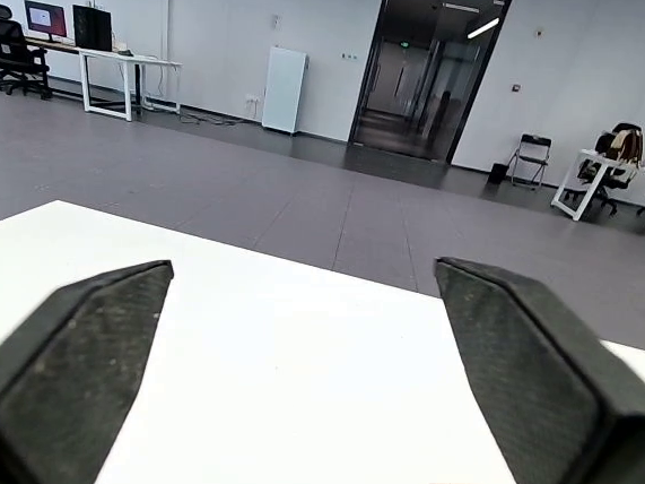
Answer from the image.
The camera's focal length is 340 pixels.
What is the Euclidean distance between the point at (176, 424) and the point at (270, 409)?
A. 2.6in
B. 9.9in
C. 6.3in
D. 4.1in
A
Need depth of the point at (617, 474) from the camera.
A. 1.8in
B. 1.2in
A
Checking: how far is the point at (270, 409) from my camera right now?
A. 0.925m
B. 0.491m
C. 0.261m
C
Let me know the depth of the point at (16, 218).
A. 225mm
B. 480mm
B
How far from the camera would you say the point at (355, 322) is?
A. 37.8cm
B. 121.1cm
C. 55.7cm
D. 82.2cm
A
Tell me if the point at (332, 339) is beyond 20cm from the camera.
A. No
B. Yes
B
